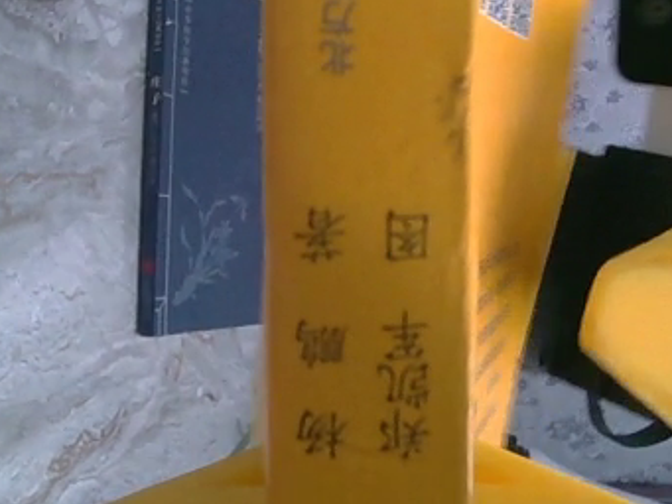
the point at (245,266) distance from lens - 44.0 cm.
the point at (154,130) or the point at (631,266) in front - The point at (631,266).
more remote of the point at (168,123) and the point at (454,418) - The point at (168,123).
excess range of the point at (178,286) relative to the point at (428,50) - 34.0 cm.
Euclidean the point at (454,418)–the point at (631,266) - 6.1 cm.
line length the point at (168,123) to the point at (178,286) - 8.2 cm.
